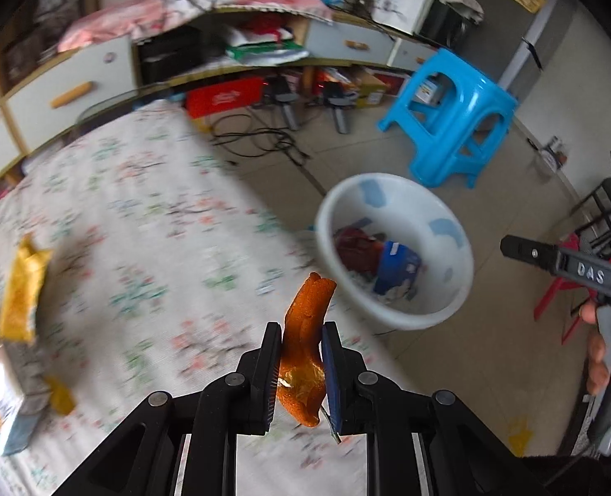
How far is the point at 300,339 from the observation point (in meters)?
0.105

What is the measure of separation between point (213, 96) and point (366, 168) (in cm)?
54.8

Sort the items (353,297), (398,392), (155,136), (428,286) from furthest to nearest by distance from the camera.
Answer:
(428,286), (155,136), (353,297), (398,392)

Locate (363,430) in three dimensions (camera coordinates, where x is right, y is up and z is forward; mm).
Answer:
(17, -54, 60)

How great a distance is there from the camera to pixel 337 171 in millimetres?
699

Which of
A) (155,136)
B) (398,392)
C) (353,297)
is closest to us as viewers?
(398,392)

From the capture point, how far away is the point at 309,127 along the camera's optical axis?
0.796 m

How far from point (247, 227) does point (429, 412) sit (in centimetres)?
18.6

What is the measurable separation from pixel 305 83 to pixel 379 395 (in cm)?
107.4

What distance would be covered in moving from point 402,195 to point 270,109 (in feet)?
2.218

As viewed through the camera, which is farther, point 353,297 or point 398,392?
point 353,297

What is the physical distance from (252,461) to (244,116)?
862mm

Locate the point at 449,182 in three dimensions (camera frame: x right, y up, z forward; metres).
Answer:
(0.578, 0.271, 0.882)

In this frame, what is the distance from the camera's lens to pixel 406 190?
305 mm

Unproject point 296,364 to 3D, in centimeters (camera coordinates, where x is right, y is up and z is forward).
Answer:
(-0.4, -5.1, 10.3)

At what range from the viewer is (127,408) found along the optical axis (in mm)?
117

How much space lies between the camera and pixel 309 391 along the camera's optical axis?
9.9cm

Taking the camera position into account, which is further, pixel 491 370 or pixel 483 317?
pixel 483 317

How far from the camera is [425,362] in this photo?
47.4 centimetres

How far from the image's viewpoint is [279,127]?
0.740m

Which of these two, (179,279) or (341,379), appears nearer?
(341,379)

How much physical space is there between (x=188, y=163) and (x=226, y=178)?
47mm

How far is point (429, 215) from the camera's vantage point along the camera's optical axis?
30.7 cm
